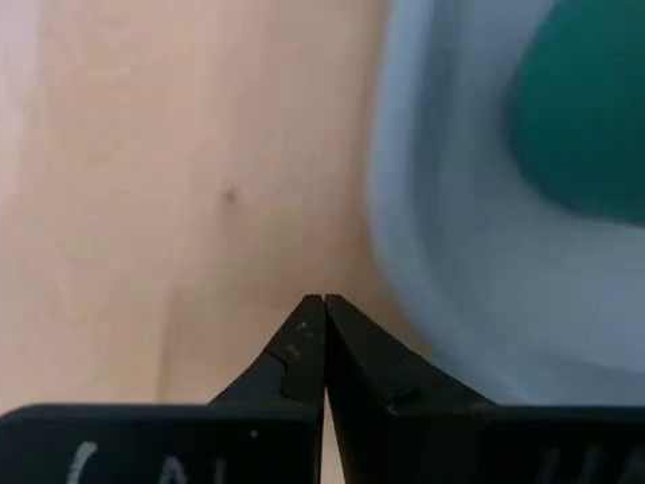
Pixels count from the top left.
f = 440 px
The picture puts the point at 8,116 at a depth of 10.4 cm.
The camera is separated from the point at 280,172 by 10.7 cm.
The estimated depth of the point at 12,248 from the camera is 10.2 cm.
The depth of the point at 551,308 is 11.1 cm.
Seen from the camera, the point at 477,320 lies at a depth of 11.0 cm.
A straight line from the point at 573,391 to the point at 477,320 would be 2.9 cm long.
